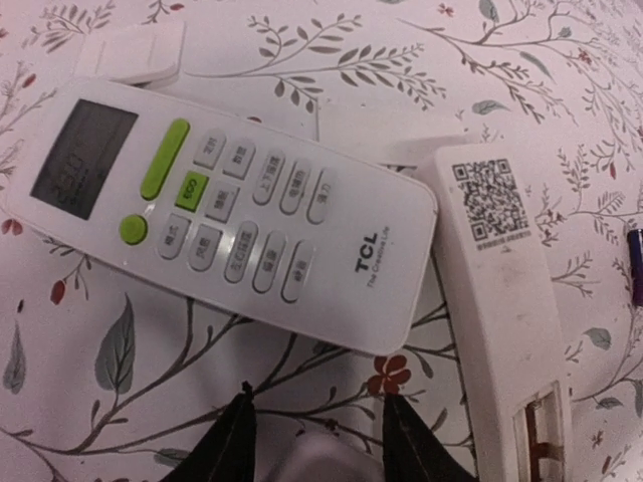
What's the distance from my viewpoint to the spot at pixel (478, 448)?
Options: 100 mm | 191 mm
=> 100 mm
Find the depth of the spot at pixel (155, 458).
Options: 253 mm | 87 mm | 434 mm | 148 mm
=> 87 mm
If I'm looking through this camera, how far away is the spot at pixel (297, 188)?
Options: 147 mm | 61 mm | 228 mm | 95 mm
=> 95 mm
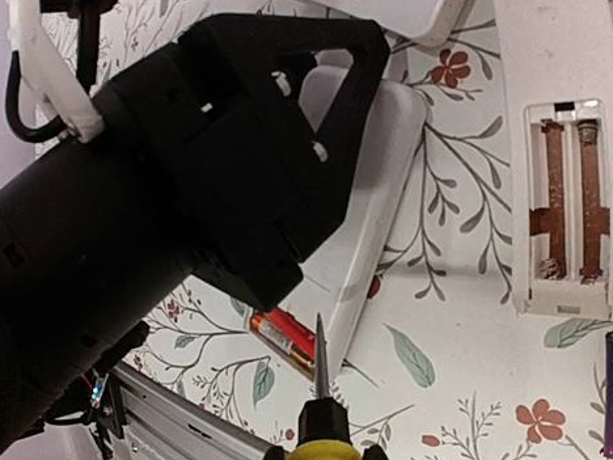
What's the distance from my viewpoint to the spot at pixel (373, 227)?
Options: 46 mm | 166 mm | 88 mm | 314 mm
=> 166 mm
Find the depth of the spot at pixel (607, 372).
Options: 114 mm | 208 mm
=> 114 mm
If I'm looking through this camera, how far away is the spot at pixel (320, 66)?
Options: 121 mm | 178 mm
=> 178 mm
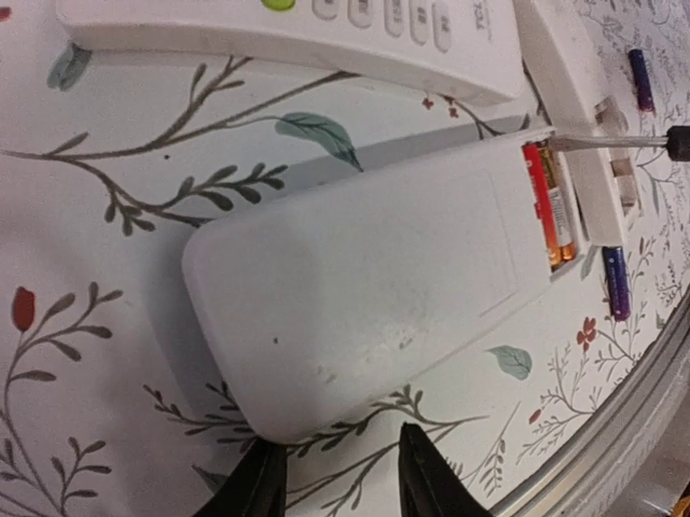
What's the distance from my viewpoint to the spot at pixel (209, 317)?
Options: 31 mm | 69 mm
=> 69 mm
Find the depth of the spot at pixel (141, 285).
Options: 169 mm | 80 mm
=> 80 mm
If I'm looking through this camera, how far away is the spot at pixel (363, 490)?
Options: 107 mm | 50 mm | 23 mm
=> 107 mm
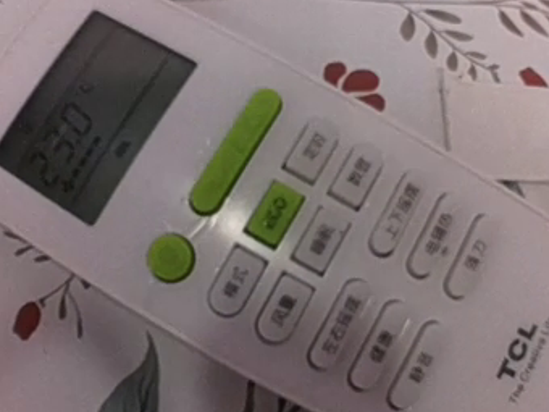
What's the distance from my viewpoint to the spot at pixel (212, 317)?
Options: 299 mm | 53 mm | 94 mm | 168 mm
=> 94 mm
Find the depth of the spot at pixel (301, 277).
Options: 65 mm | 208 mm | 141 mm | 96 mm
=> 96 mm
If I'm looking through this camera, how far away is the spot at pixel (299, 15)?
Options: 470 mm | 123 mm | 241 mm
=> 123 mm
